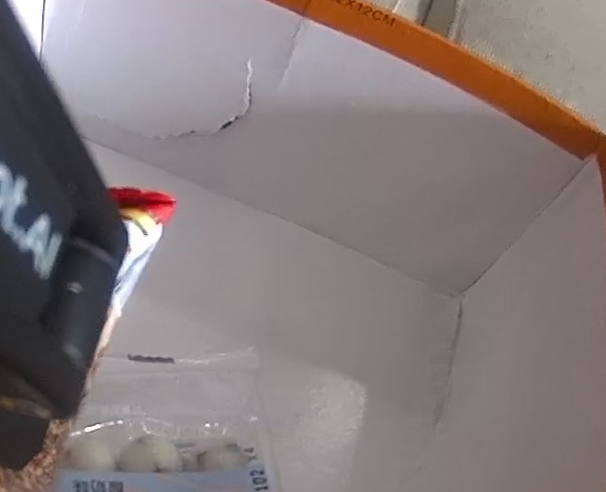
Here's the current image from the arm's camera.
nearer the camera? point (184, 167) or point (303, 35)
point (303, 35)
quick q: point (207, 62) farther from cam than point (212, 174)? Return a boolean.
false
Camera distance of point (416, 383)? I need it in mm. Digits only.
277
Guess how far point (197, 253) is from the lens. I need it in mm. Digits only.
277
